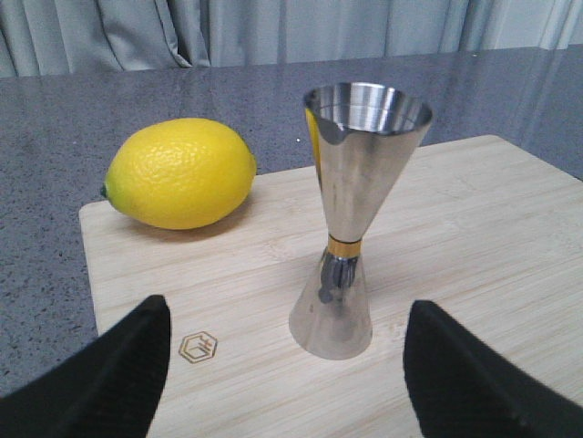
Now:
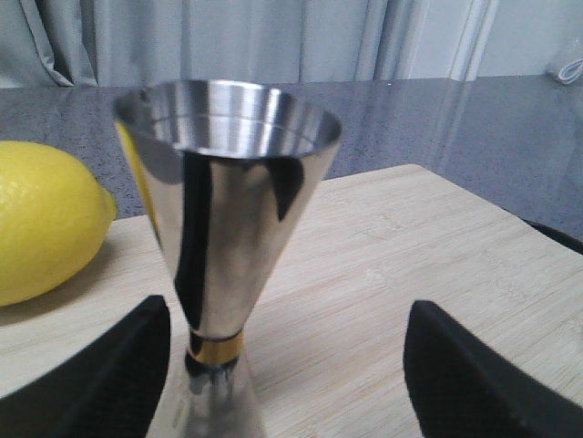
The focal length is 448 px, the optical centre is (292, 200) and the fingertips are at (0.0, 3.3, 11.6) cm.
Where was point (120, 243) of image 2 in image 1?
[255, 193]
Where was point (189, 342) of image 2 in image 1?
[327, 242]
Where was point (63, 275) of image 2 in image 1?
[226, 211]
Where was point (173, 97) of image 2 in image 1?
[332, 93]
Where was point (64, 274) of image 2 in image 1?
[227, 210]
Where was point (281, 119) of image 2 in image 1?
[394, 107]
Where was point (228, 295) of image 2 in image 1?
[358, 212]
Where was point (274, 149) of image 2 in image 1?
[388, 126]
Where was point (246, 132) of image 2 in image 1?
[371, 115]
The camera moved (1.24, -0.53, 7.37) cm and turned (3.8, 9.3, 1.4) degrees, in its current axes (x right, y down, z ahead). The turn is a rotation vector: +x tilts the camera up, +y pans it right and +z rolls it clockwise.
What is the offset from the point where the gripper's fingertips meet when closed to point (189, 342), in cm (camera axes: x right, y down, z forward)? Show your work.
Same point in image 1: (327, 242)
Lens distortion: small
Corrected for the turn = (327, 242) rotated by (-3.8, -9.3, -1.4) degrees = (255, 272)
Disparity in y = 272 − 342 = -70 px
Pixels from centre = 272 − 200 = 72 px
Depth = (focal length × move down − pixels from centre × move ahead) / disparity = (448 × (-0.53) − 72 × 7.37) / (-70) = (-237.44 − 530.64) / (-70) = -768.08 / (-70) = 11.0 cm
Right of the camera = (x − centre x) × depth / focal length = (189 − 292) × 11.0 / 448 = -2.5 cm
Down from the camera = (y − centre y) × depth / focal length = (342 − 200) × 11.0 / 448 = 3.5 cm
From the fingertips = (right, down, depth) − fingertips = (-2.5, 3.5, 11.0) − (0.0, 3.3, 11.6) = (-2.5, 0.2, -0.6) cm
Would closing now pinch that exact spot? maybe
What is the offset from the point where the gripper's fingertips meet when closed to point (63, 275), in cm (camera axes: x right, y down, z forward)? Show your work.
Same point in image 1: (226, 211)
Lens distortion: small
Corrected for the turn = (226, 211) rotated by (-3.8, -9.3, -1.4) degrees = (149, 244)
Disparity in x = 149 − 63 = 86 px
Pixels from centre = 149 − 292 = -143 px
Depth = (focal length × move right − pixels from centre × move ahead) / disparity = (448 × 1.24 − (-143) × 7.37) / 86 = (555.52 − (-1053.91)) / 86 = 1609.43 / 86 = 18.7 cm
Right of the camera ≈ -9.4 cm
Down from the camera ≈ 3.1 cm
From the fingertips = (right, down, depth) − fingertips = (-9.4, 3.1, 18.7) − (0.0, 3.3, 11.6) = (-9.4, -0.2, 7.1) cm
Would closing now pinch that exact spot? no
